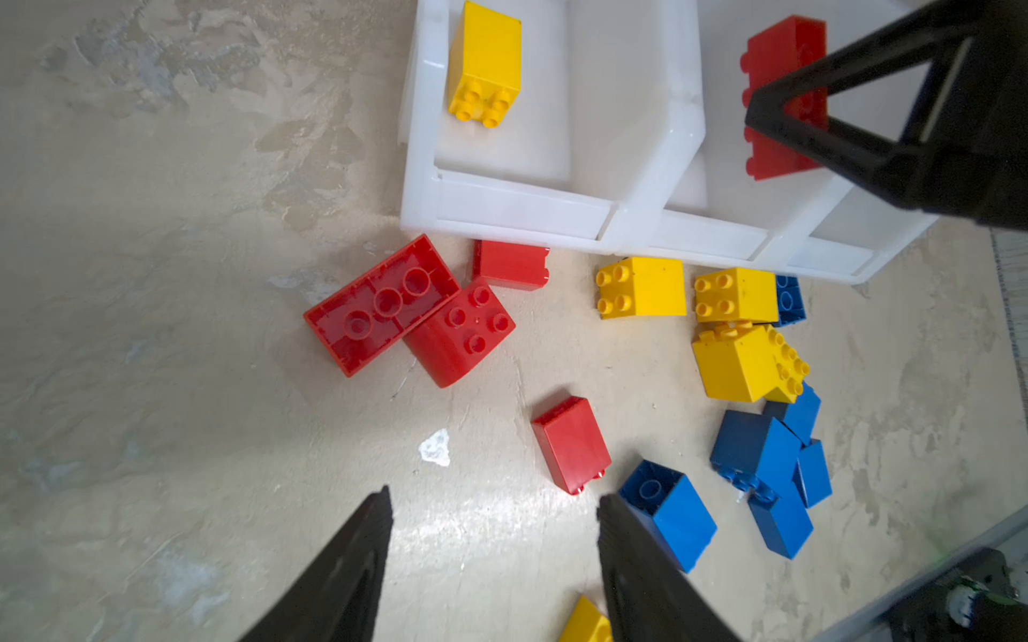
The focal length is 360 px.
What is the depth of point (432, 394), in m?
0.186
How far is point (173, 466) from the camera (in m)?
0.146
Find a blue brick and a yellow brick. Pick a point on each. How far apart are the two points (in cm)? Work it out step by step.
Blue brick: pixel (658, 489), depth ≈ 20.4 cm
Yellow brick: pixel (640, 284), depth ≈ 20.4 cm
Gap across the image ≈ 11.0 cm
Depth gap = 20.4 - 20.4 = 0.0 cm
Total distance = √(gap across the image² + depth gap²) = √(11.0² + 0.0²) = 11.0 cm
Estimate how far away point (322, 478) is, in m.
0.164
